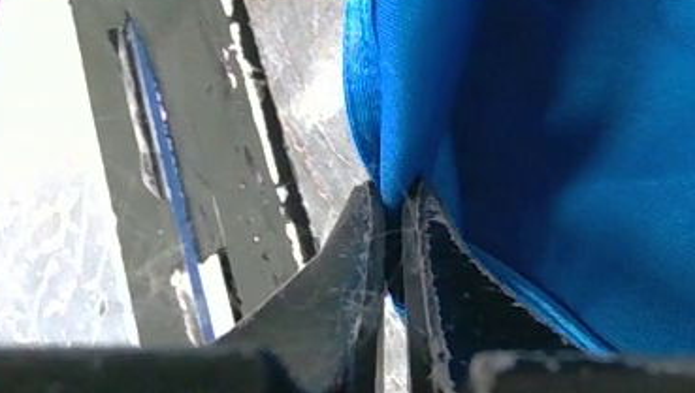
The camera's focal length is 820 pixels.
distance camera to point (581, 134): 15.4 centimetres.
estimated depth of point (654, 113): 14.2 centimetres.
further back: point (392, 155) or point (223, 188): Point (223, 188).
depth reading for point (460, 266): 10.3 centimetres.
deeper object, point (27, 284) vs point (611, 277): Point (27, 284).
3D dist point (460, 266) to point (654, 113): 6.1 centimetres.
